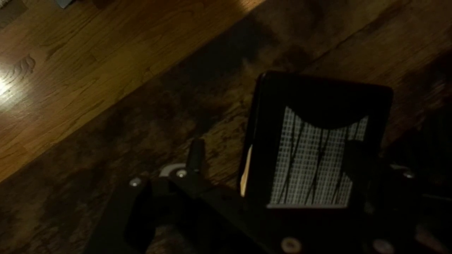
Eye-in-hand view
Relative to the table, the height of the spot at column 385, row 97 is 0.9 inches.
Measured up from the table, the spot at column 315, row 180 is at 1.1 inches.
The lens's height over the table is 7.1 inches.
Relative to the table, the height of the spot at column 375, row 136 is 1.0 inches.
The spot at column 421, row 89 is 0.0 inches above the table.
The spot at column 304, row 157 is 1.2 inches above the table.
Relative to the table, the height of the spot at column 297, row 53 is 0.0 inches.
